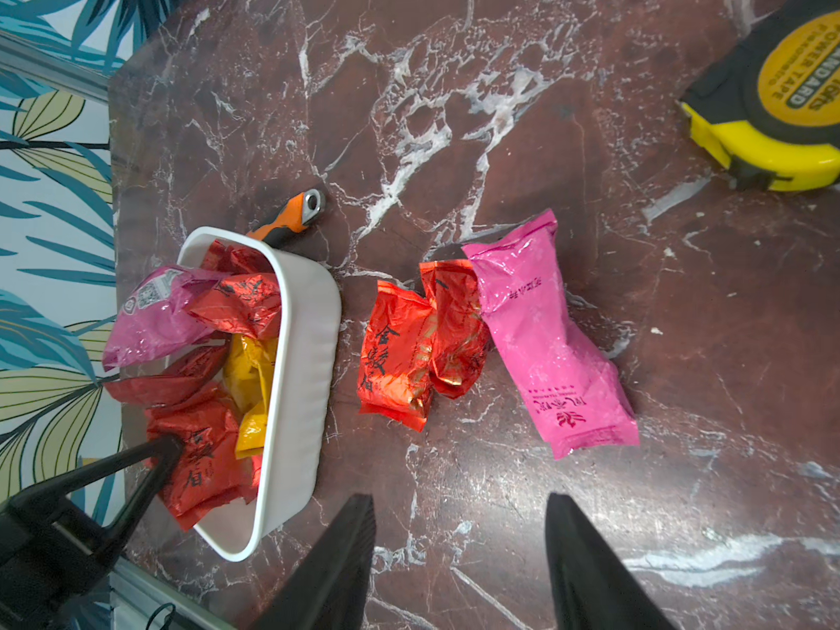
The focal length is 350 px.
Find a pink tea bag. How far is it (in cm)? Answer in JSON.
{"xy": [565, 377], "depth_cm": 17.8}
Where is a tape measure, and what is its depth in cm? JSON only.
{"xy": [838, 75], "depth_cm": 13.3}
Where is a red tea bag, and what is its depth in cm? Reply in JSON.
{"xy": [394, 377], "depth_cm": 24.6}
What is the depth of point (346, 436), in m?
0.311
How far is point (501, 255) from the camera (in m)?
0.197
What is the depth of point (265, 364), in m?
0.288
